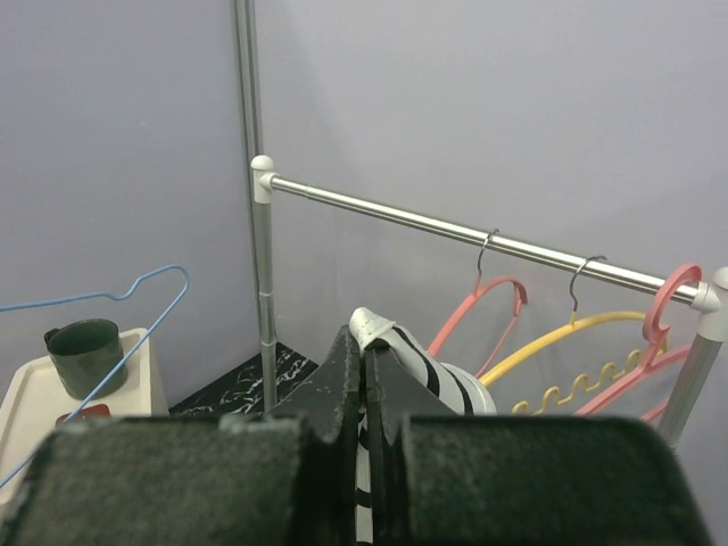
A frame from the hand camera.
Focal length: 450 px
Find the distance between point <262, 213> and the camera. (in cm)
Roughly 63.9 centimetres

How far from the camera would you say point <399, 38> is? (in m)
Roughly 0.675 metres

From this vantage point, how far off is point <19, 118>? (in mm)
Roughly 617 millimetres

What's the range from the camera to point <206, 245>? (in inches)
Roughly 36.7 inches

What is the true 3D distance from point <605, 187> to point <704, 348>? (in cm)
Roughly 26.2 centimetres

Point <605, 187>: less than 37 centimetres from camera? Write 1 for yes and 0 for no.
0

